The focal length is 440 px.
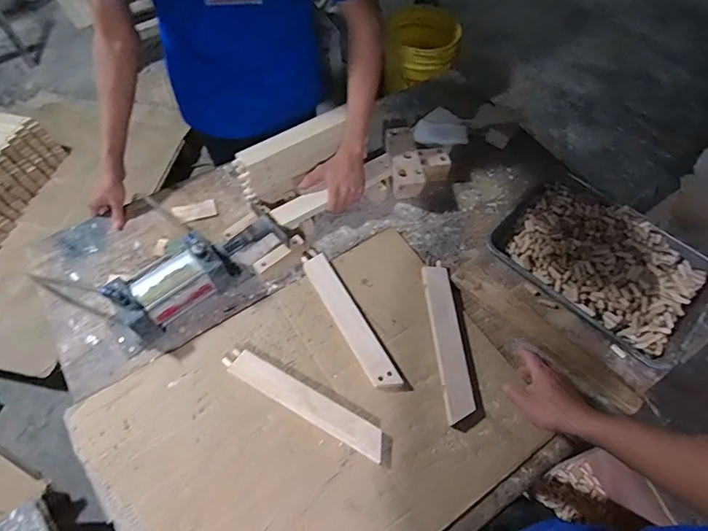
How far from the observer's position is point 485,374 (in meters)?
0.78

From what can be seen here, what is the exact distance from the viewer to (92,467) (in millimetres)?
687

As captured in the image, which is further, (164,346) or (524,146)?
(524,146)

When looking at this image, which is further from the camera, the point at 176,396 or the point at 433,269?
the point at 433,269

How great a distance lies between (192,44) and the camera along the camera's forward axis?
893 millimetres

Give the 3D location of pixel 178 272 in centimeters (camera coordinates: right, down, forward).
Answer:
(-30.8, 1.2, 77.8)

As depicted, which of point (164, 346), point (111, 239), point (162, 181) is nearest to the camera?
point (164, 346)

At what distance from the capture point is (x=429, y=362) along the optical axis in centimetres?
78.2

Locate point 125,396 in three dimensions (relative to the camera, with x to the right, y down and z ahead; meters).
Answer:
(-0.388, 0.223, 0.755)

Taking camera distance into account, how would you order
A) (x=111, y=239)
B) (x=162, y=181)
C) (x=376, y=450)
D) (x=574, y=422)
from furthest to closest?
(x=162, y=181)
(x=111, y=239)
(x=376, y=450)
(x=574, y=422)

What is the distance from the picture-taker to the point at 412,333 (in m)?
0.81

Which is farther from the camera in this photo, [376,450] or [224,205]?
[224,205]

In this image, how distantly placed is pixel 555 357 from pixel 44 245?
40.58 inches

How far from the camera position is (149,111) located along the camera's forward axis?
6.589 feet

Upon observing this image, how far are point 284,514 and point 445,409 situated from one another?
0.30 meters

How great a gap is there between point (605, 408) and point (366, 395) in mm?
409

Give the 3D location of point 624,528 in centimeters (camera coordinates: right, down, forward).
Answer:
(75.8, 73.6, 124.5)

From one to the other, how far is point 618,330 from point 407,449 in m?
0.44

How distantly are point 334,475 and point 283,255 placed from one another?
406 mm

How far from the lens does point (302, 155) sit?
0.92 meters

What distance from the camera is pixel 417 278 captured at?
0.85 meters

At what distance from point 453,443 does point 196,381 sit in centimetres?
44.5

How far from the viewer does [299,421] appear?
0.73 metres
